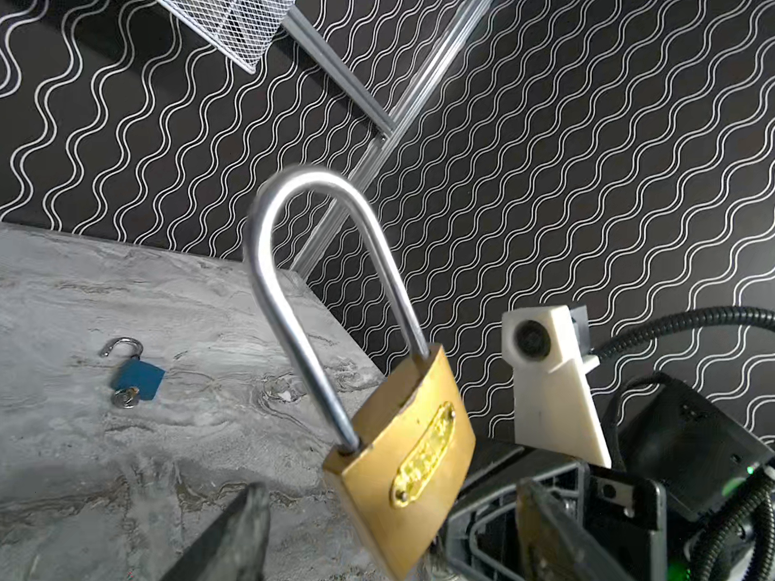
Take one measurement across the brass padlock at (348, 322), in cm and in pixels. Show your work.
Actual size ≈ 11.1 cm
Edges: (288, 168), (433, 537)
Size in pixels = sqrt((433 - 288)^2 + (537 - 168)^2) = 396 px
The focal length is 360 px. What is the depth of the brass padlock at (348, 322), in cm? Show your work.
Depth = focal length * actual size / size in pixels = 360 * 11.1 / 396 = 10.1 cm
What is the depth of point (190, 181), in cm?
59.6
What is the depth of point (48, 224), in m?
0.486
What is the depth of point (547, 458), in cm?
17.1
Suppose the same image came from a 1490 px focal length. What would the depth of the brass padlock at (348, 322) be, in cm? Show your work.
Depth = focal length * actual size / size in pixels = 1490 * 11.1 / 396 = 41.8 cm
